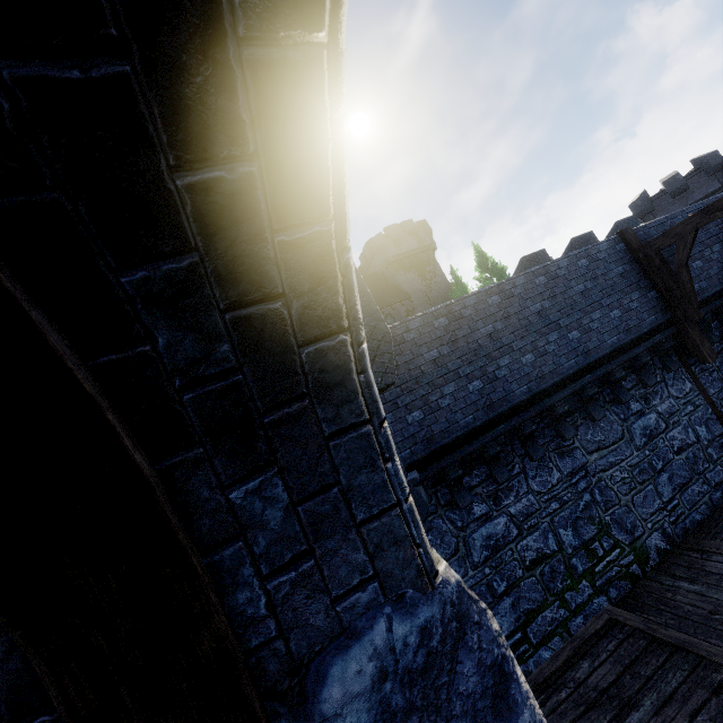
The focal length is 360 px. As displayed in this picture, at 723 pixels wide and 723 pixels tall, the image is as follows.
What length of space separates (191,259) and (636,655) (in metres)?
5.50

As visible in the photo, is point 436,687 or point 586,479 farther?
point 586,479

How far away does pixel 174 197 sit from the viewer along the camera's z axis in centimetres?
71

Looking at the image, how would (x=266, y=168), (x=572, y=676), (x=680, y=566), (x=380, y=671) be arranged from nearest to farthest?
(x=266, y=168) → (x=380, y=671) → (x=572, y=676) → (x=680, y=566)

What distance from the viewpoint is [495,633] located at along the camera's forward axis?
1.35m

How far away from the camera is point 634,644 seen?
3.90 meters

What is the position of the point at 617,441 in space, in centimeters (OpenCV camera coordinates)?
(599, 186, 846)

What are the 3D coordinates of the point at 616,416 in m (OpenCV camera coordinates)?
(6.10, 1.31, 8.66)

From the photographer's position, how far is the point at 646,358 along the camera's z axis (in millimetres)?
8922

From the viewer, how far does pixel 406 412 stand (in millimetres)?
6895

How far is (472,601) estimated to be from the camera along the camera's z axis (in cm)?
136

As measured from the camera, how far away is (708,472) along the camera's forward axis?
8828mm

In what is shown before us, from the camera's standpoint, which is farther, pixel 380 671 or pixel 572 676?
pixel 572 676

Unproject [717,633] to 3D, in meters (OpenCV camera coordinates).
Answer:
(5.69, 4.34, 5.77)

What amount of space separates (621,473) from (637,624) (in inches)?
198

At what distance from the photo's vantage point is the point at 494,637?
1.33m

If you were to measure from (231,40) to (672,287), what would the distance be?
11786mm

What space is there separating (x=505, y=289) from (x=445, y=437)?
3.82 metres

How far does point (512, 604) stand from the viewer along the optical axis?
6828 mm

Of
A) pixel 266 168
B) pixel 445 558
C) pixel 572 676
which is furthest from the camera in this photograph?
pixel 445 558

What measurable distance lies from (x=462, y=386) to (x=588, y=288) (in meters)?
4.54

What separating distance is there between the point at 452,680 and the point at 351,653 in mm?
364
